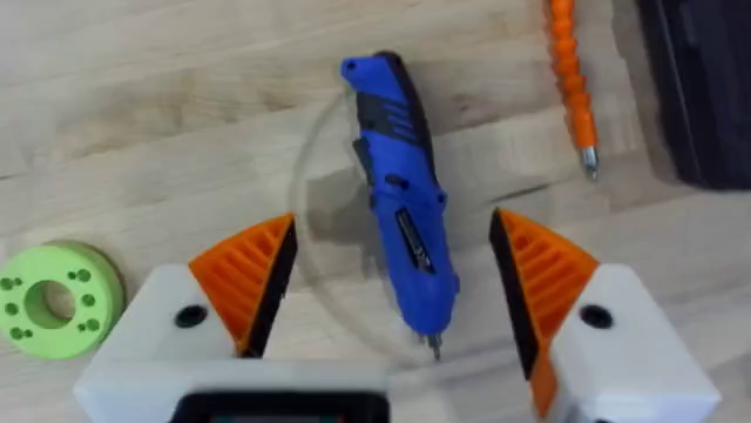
The screwdriver is approximately 5.4 centimetres in width.
The true length of the screwdriver, not its pixel size, is 20.5 centimetres.
Judging by eye, the screwdriver is 30.4 centimetres from the camera.
